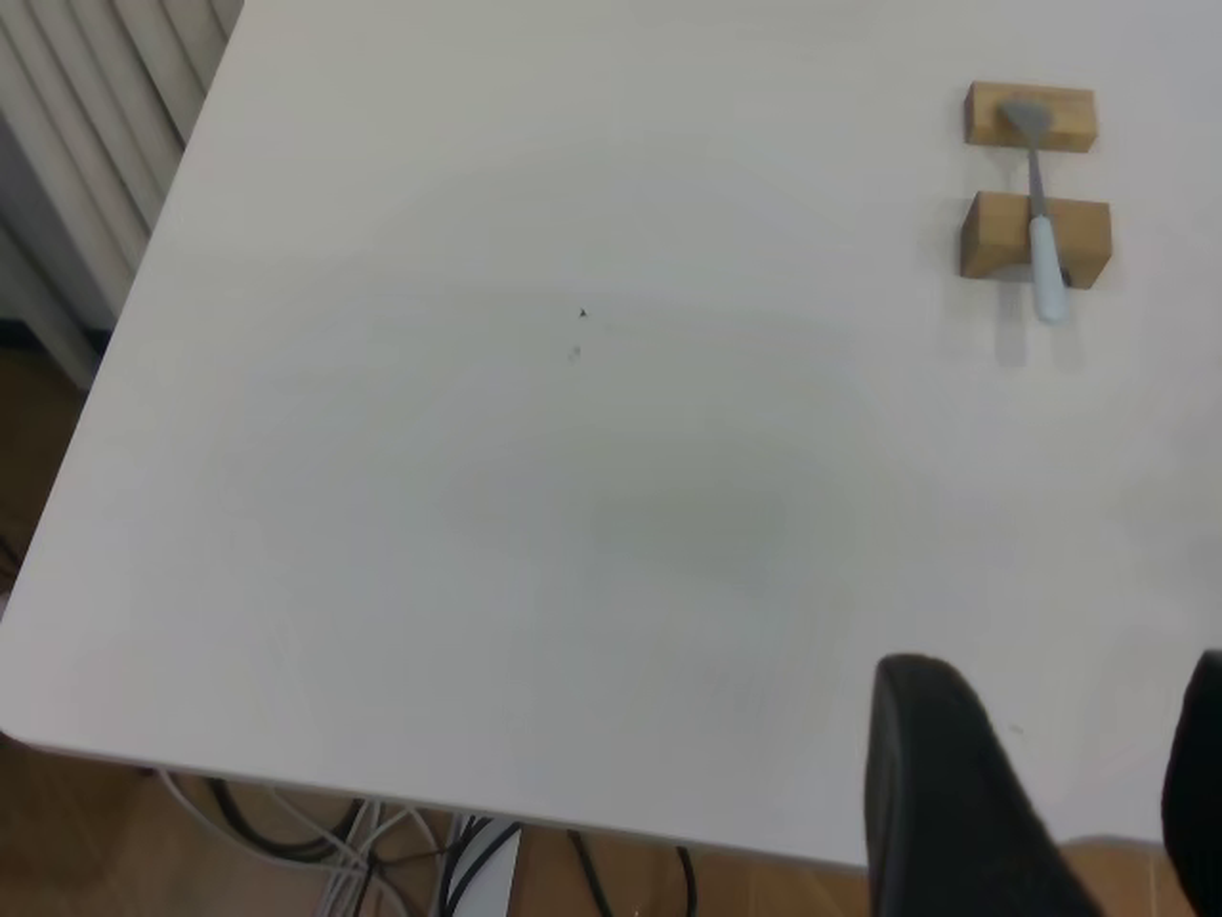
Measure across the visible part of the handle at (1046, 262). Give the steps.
True span: about 5.0 cm
Opposite edges: (1043, 216), (1052, 322)
Apparent span = sqrt((1052 - 1043)^2 + (322 - 216)^2) = 106 px
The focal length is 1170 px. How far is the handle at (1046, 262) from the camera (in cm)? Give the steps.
Distance from the camera = focal length * true span / apparent span = 1170 * 5.0 / 106 = 55.2 cm
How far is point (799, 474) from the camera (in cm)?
51.9
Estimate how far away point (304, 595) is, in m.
0.50
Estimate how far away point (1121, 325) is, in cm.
55.0
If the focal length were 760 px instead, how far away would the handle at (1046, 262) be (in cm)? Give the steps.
Distance from the camera = focal length * true span / apparent span = 760 * 5.0 / 106 = 35.8 cm
